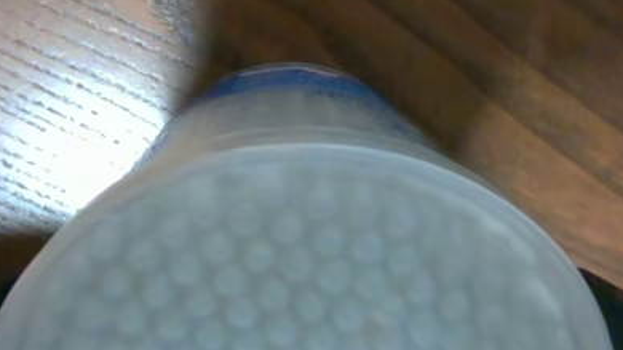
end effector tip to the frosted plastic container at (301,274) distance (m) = 0.036
